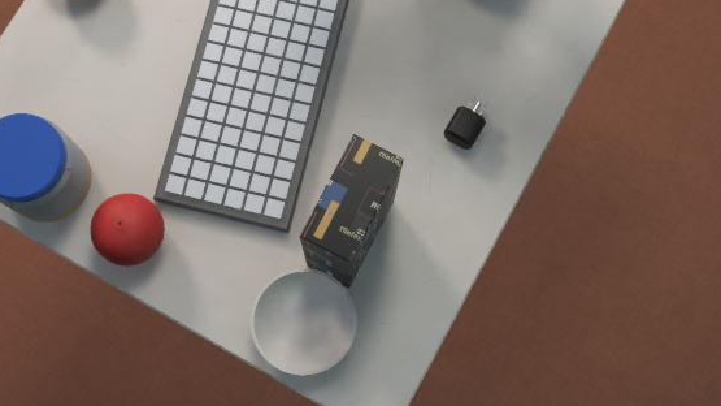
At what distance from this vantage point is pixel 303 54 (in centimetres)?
96.9

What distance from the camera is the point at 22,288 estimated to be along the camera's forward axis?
1870 millimetres

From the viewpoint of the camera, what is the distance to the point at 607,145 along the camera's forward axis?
6.371ft

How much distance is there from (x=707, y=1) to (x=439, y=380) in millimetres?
901

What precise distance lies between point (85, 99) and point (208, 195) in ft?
0.52

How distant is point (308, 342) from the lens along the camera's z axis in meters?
0.93

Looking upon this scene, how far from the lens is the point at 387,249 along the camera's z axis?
0.95m

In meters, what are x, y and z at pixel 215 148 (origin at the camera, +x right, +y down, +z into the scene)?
(-0.136, -0.050, 0.948)

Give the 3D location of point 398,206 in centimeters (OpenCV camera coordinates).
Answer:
(3.5, 0.3, 95.7)

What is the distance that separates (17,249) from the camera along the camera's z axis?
1.88 meters

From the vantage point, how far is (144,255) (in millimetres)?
903

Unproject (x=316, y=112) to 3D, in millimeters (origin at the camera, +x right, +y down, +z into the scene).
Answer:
(-42, -85, 959)

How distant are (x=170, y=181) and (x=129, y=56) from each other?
0.452ft

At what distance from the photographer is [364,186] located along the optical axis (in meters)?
0.79

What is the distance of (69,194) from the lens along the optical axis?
0.90 meters
